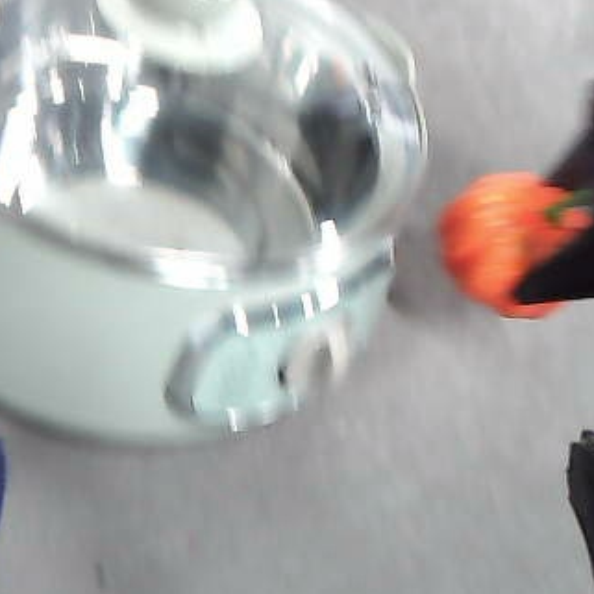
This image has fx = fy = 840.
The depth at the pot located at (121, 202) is 19.8 inches.
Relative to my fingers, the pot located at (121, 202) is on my left.
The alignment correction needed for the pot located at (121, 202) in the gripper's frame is 4.0 inches to the left and 2.1 inches down.
